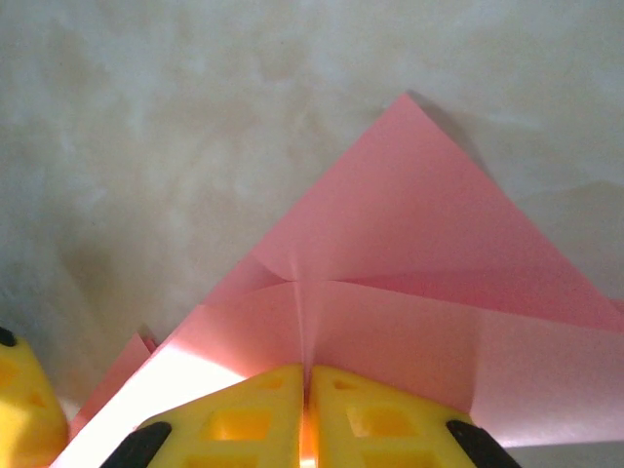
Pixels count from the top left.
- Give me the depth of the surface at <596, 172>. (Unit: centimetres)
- roughly 6.5 cm
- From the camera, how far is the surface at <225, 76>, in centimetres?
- roughly 9.5 cm
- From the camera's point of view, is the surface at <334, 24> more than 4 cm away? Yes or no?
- yes
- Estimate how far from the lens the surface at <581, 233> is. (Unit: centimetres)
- roughly 6.7 cm
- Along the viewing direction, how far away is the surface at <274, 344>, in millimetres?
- roughly 93 mm
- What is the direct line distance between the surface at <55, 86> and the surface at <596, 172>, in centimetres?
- roughly 14.9 cm
